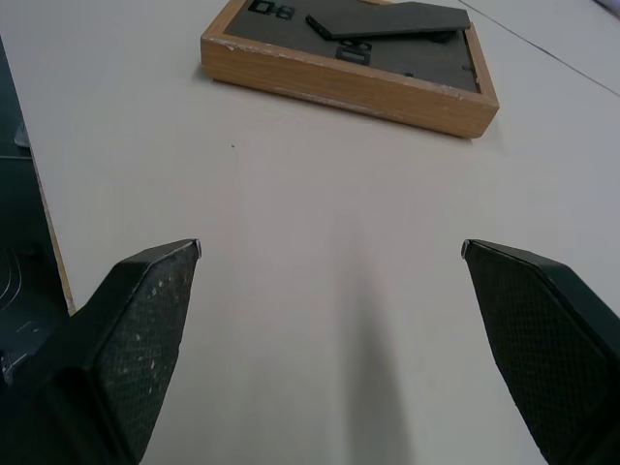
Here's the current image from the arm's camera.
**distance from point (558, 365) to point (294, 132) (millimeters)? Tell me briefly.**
About 162 millimetres.

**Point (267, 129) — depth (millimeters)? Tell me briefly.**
It's roughly 197 millimetres from the lens.

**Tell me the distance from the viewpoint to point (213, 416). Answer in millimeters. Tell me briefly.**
I'd estimate 110 millimetres.

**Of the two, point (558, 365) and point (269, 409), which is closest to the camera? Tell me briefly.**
Pretty sure it's point (558, 365).

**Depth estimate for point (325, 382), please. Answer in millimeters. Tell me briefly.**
Looks like 125 millimetres.

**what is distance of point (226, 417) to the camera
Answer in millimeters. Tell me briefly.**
It's 111 millimetres away.

